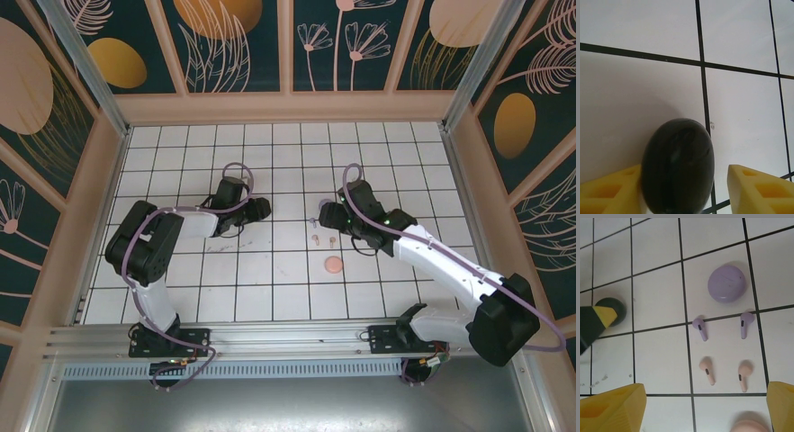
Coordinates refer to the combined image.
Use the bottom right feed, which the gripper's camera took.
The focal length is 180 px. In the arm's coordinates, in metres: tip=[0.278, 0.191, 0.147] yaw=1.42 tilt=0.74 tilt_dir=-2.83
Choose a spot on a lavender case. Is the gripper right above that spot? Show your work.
Lavender case: pixel (726, 284)
Spot straight below the gripper: (746, 372)
Offset right in the picture ≈ -0.014 m
Offset up in the picture ≈ 0.108 m
Picture right, in the arm's axes = (cos(yaw), sin(yaw)) = (cos(1.42), sin(1.42)) = (0.150, 0.989)
Picture up, in the arm's axes = (-sin(yaw), cos(yaw)) = (-0.989, 0.150)
Move = offset right * picture right + offset up * picture up = -0.014 * (0.150, 0.989) + 0.108 * (-0.989, 0.150) = (-0.109, 0.002) m
Goal = tip + move = (0.278, 0.191) + (-0.109, 0.002) = (0.169, 0.193) m
Length of the move = sqrt((-0.109)^2 + 0.002^2) = 0.109 m
Lined up (within 0.02 m)? 0.109 >= 0.02, so no
